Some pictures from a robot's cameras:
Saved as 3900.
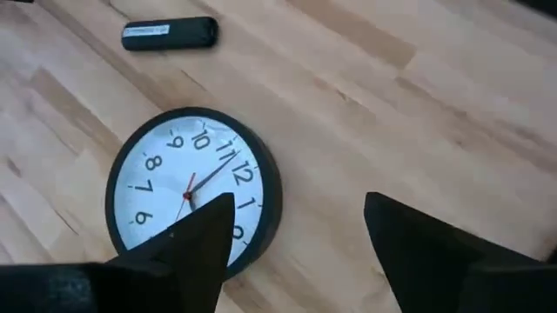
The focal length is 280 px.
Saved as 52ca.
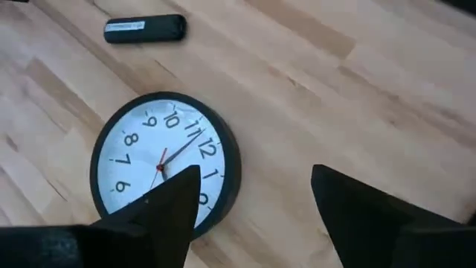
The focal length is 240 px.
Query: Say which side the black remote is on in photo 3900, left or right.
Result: Left.
